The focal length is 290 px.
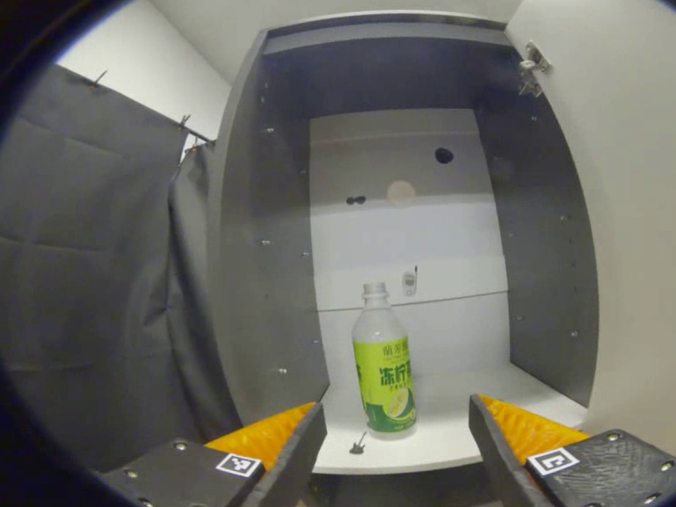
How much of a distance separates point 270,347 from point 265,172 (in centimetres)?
22.6

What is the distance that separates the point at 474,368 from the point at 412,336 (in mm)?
144

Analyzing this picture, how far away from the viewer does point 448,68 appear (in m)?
0.328

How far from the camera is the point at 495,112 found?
1.246 feet

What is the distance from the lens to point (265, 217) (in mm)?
318

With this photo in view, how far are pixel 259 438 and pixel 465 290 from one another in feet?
1.456

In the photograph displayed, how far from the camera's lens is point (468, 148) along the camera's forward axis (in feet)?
1.599

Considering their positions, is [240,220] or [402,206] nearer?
[240,220]

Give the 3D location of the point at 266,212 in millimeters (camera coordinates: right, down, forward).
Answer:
(-85, -54, 320)

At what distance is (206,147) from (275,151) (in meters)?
0.967

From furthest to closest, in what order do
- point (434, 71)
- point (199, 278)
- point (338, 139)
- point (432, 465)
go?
point (199, 278) > point (338, 139) > point (434, 71) > point (432, 465)

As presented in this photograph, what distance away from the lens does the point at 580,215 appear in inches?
8.34

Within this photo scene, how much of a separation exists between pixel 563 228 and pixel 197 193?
1.110 meters

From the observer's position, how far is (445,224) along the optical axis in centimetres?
47.7

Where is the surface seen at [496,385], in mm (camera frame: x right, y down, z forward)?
(240, 242, 348)

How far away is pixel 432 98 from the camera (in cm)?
45.7

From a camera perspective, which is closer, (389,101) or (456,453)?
(456,453)

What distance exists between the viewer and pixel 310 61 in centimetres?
31.5

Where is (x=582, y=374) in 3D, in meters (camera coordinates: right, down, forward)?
(0.273, 0.164, 0.202)

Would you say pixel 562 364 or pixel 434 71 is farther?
pixel 434 71

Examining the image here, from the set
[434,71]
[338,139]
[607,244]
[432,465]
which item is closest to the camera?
[607,244]

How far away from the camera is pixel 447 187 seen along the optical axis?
0.485 metres

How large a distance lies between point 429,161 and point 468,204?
12.3 cm
